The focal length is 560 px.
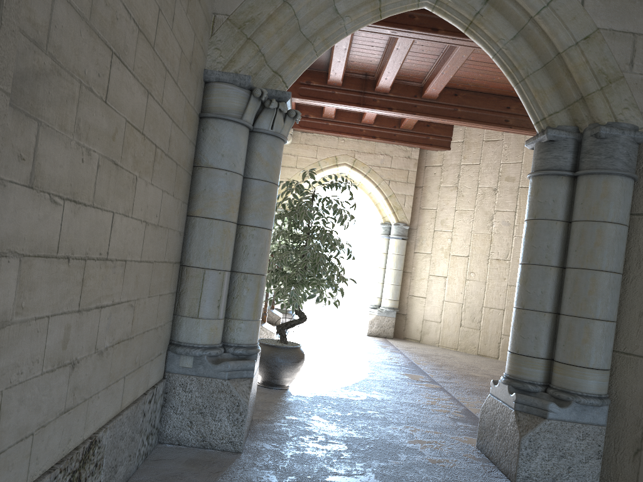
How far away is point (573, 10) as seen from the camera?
266cm

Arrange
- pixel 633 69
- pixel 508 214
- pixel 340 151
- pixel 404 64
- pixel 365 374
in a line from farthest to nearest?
1. pixel 340 151
2. pixel 508 214
3. pixel 404 64
4. pixel 365 374
5. pixel 633 69

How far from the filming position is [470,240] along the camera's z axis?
801 centimetres

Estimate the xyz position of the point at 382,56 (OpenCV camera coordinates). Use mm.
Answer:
(677, -2324, 6150)

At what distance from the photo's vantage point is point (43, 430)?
1332 millimetres

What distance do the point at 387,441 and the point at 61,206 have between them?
7.55 ft

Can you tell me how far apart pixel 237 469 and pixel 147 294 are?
0.85 meters

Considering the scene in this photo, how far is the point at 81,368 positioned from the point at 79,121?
0.66 meters

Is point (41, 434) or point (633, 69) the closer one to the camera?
point (41, 434)

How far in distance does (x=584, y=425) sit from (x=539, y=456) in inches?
10.1

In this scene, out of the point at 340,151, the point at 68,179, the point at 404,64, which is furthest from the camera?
the point at 340,151

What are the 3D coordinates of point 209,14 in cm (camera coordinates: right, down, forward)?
(-51, -115, 252)

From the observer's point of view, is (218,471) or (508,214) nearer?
(218,471)

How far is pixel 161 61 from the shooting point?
188 cm

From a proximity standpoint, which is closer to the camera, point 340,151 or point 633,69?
point 633,69

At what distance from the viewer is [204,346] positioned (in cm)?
257

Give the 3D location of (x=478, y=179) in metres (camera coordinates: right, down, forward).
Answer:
(2.26, -1.26, 8.01)

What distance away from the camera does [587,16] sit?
2660mm

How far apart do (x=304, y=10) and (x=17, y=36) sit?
6.30 ft

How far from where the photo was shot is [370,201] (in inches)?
340

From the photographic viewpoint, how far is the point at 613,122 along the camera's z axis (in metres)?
2.64

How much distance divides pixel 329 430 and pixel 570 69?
2242 mm

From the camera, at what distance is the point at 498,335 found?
24.9ft
